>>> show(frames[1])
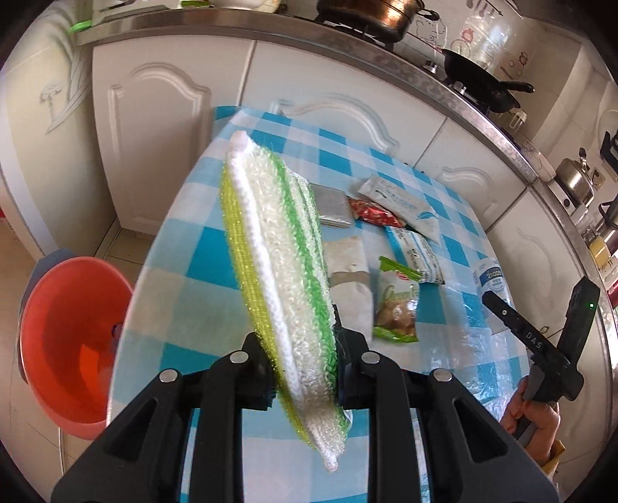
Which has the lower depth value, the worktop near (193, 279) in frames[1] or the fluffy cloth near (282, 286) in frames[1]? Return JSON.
{"value": "fluffy cloth"}
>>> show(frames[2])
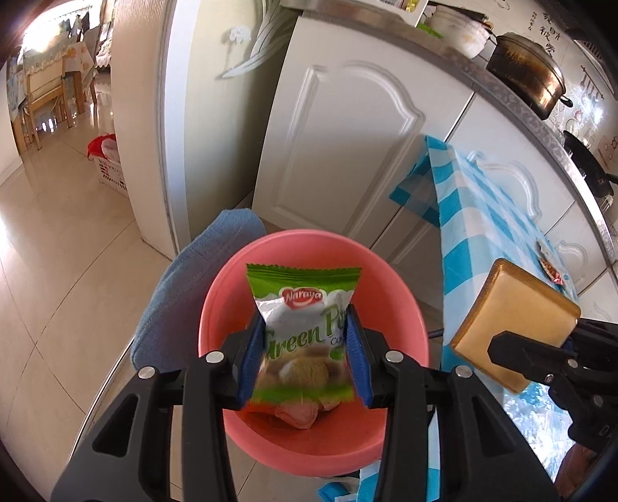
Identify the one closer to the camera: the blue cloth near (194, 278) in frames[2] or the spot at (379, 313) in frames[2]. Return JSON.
{"value": "blue cloth near (194, 278) in frames[2]"}
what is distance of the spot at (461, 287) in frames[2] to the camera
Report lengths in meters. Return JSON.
{"value_m": 0.188}
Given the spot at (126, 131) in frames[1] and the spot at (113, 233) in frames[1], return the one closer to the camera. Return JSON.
{"value": "spot at (126, 131) in frames[1]"}
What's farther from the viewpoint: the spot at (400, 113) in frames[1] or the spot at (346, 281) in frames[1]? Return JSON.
{"value": "spot at (400, 113) in frames[1]"}
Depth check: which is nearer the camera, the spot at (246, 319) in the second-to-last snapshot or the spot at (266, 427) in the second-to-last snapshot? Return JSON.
{"value": "spot at (266, 427) in the second-to-last snapshot"}
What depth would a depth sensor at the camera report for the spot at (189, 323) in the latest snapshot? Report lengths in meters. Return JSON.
{"value_m": 0.202}
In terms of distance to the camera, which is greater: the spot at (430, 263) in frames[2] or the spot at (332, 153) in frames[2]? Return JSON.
{"value": "spot at (430, 263) in frames[2]"}
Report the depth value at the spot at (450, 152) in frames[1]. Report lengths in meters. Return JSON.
{"value_m": 0.449}
